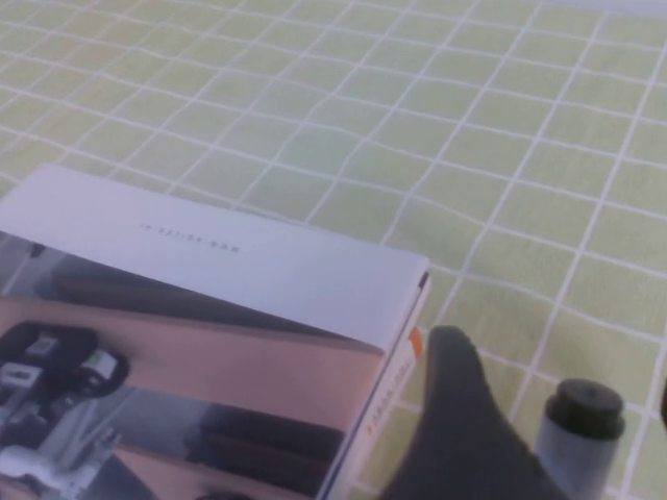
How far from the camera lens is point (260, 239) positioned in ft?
0.855

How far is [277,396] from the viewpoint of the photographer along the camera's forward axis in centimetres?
21.1

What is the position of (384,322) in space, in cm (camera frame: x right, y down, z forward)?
(2.1, 2.3, 22.4)

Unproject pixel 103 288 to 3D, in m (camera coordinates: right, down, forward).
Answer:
(-0.090, 0.013, 0.256)

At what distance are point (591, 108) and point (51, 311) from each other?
1.110ft

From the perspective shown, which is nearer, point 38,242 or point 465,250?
point 38,242

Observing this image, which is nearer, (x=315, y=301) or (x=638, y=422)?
(x=315, y=301)

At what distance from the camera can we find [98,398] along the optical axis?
222mm

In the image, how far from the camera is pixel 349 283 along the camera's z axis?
0.238 meters

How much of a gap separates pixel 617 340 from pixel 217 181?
0.789ft

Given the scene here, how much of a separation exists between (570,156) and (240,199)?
0.651 ft

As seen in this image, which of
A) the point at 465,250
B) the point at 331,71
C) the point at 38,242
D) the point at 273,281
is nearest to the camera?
the point at 273,281

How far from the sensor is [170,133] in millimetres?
430

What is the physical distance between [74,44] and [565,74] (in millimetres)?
392

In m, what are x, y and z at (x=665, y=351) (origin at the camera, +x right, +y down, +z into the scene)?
(0.151, 0.042, 0.282)

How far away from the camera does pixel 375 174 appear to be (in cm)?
38.6

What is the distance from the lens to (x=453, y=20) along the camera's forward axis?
502 millimetres

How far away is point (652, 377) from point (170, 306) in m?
0.206

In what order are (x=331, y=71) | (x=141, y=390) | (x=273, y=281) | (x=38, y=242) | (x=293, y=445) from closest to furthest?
(x=293, y=445) < (x=141, y=390) < (x=273, y=281) < (x=38, y=242) < (x=331, y=71)

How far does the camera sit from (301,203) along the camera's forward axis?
14.66 inches

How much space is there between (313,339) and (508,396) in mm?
105

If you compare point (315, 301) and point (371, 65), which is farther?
point (371, 65)

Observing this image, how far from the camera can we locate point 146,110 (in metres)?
0.452
